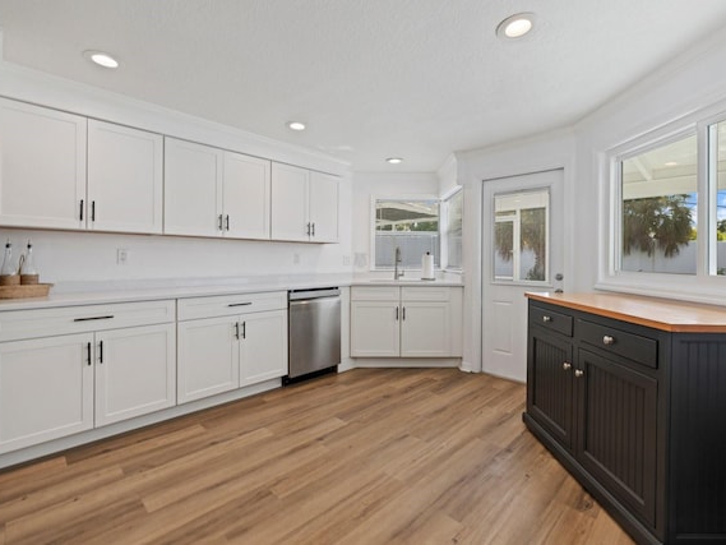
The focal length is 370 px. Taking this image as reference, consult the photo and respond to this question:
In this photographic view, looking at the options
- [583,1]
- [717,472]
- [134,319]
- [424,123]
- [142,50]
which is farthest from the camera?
[424,123]

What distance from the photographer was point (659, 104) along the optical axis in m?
2.28

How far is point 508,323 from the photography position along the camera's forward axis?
145 inches

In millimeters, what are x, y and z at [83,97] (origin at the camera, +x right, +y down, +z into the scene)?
(-1890, -1184, 2558)

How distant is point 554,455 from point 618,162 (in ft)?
7.15

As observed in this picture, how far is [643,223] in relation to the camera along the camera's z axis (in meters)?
2.58

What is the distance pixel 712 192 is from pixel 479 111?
156 centimetres

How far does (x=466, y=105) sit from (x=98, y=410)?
128 inches

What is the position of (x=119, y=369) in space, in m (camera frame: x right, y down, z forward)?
(-1.59, 0.63, 2.46)

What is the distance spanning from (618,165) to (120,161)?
3713 millimetres

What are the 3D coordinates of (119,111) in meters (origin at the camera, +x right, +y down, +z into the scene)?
(-1.75, -1.16, 2.71)

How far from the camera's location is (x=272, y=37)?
195cm

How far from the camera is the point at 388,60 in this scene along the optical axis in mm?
2148

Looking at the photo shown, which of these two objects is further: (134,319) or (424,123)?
(424,123)

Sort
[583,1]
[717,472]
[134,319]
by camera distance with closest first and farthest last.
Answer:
[717,472] → [583,1] → [134,319]

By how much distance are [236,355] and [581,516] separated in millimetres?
2521

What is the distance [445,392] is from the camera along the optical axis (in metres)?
3.32

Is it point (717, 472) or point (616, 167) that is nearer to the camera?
point (717, 472)

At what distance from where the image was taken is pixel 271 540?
1559mm

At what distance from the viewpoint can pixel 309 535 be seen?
1.59 metres

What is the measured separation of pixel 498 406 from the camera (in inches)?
117

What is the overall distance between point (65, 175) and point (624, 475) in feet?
11.7
